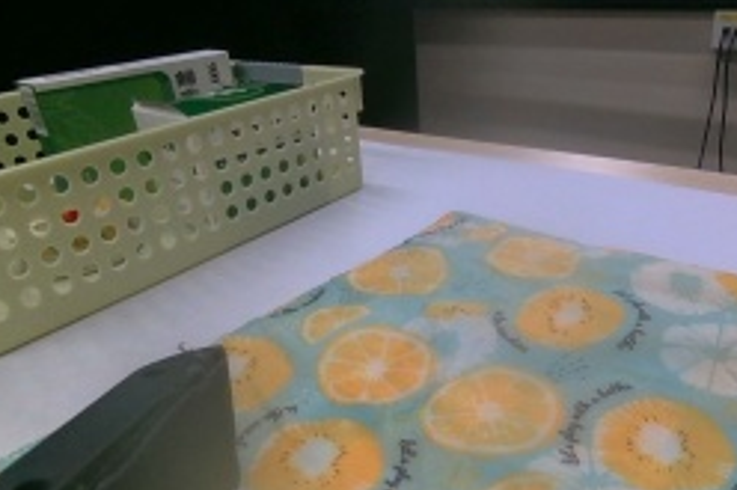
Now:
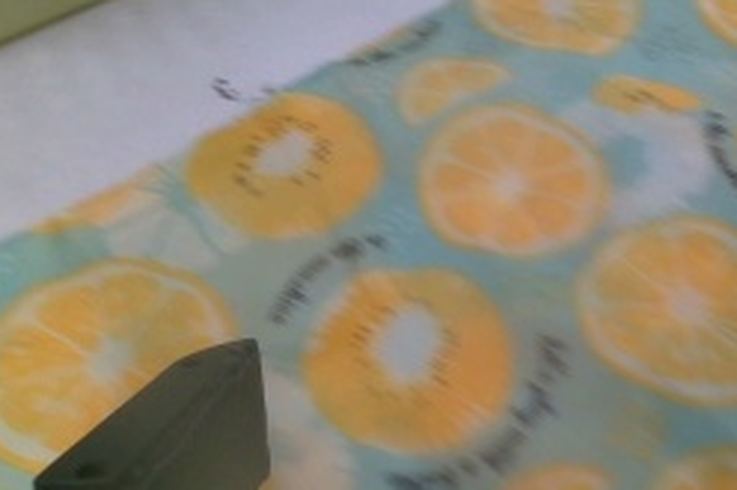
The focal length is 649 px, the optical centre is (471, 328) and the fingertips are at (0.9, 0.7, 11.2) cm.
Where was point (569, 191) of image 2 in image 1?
[413, 365]
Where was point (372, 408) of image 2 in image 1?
out of view
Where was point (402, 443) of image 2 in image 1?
out of view
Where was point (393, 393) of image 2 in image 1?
[308, 482]
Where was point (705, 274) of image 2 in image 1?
[499, 393]
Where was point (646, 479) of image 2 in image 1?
out of view
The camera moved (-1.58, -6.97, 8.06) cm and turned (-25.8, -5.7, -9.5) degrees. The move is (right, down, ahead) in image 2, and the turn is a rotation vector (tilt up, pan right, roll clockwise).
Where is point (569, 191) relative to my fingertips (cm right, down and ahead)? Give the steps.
Match in image 1: (413, 365)
Lens distortion: small
With the camera's turn undone = (413, 365) rotated by (25.8, 5.7, 9.5) degrees = (497, 55)
Parallax in y = 55 − 191 = -136 px
Pixels from centre = 55 − 328 = -273 px
Depth = (focal length × move down − pixels from centre × move ahead) / parallax = (649 × (-6.97) − (-273) × 8.06) / (-136) = (-4523.53 − (-2200.38)) / (-136) = -2323.15 / (-136) = 17.1 cm
Right of the camera = (x − centre x) × depth / focal length = (569 − 471) × 17.1 / 649 = 2.6 cm
Down from the camera = (y − centre y) × depth / focal length = (191 − 328) × 17.1 / 649 = -3.6 cm
From the fingertips = (right, down, depth) − fingertips = (2.6, -3.6, 17.1) − (0.9, 0.7, 11.2) = (1.7, -4.3, 5.9) cm
If I closed now, would that point be between the fingertips? no
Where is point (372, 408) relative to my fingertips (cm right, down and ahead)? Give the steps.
Match in image 1: out of view, so can't triangulate
Estimated depth ≈ 13.7 cm
Right of the camera = (x − centre x) × depth / focal length = (372 − 471) × 13.7 / 649 = -2.1 cm
Down from the camera = (y − centre y) × depth / focal length = (408 − 328) × 13.7 / 649 = 1.7 cm
From the fingertips = (right, down, depth) − fingertips = (-2.1, 1.7, 13.7) − (0.9, 0.7, 11.2) = (-3.0, 1.0, 2.5) cm
If I closed now, would that point be between the fingertips? no
